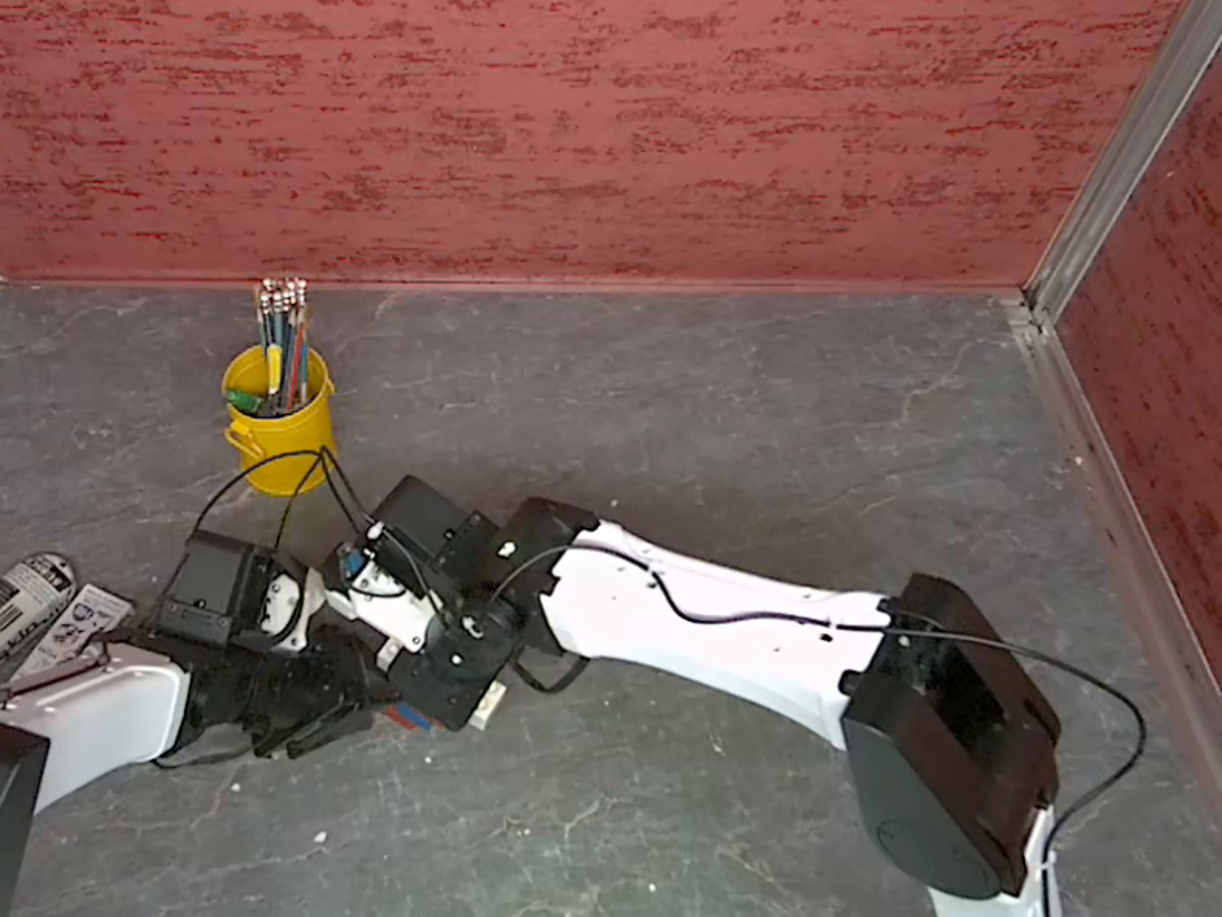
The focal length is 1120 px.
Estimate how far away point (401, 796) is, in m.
0.89
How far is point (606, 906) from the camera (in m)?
0.83
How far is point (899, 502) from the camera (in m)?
1.07
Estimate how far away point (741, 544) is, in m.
1.04
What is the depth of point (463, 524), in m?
0.71
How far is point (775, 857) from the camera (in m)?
0.86
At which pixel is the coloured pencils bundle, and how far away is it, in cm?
(285, 326), 97.7 cm
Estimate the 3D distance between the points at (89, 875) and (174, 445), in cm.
40.6
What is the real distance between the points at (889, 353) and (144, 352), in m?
0.79
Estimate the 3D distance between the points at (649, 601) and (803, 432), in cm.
59.5
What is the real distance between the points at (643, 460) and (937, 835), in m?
0.60
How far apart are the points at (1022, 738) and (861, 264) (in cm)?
79.7
